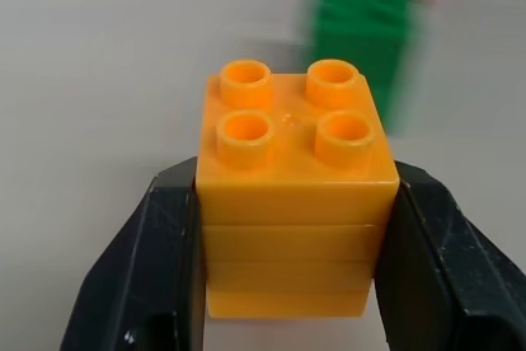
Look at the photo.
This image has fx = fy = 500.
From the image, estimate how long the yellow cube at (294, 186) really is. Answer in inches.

1.8 in

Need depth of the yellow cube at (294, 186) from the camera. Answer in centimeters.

7.7 cm

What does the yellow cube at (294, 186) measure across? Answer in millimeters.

31 mm

